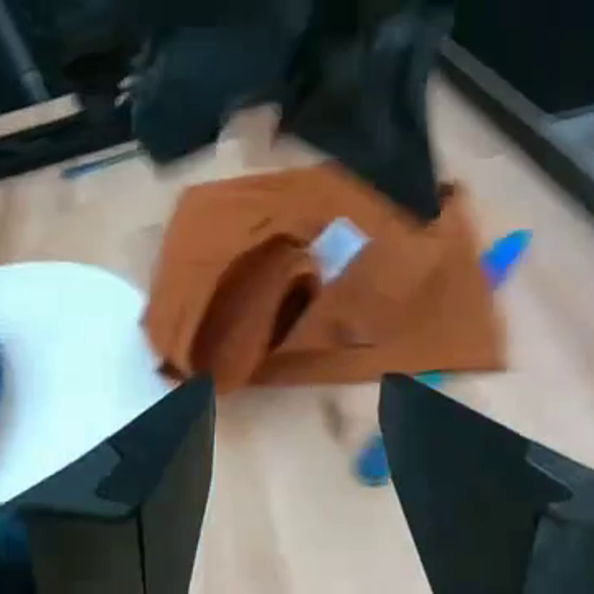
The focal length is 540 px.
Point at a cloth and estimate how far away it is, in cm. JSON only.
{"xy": [248, 322], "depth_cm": 33.9}
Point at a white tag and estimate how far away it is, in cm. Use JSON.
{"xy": [344, 240], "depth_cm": 40.5}
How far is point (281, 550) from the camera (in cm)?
27.5
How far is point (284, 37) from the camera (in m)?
0.182
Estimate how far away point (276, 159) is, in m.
0.531
